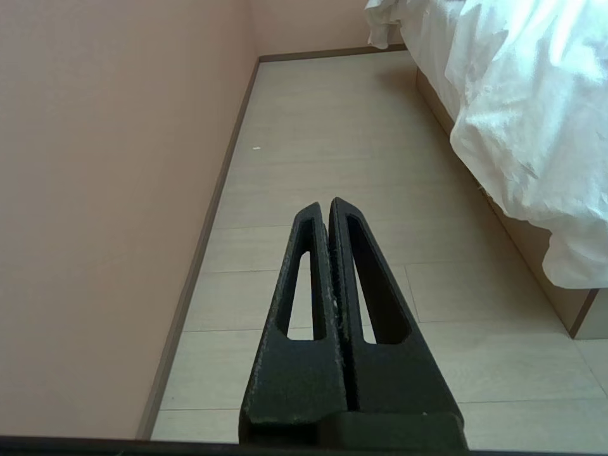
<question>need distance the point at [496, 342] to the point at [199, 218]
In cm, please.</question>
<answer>84.6 cm</answer>
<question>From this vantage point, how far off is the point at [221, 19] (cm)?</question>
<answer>Close to 167.4 cm.</answer>
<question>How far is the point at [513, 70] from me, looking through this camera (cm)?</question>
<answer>I'd say 60.7 cm.</answer>
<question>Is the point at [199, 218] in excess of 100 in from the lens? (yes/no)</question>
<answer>no</answer>
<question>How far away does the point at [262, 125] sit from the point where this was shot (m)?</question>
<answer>Roughly 1.968 m.</answer>
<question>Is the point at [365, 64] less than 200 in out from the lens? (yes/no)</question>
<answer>yes</answer>
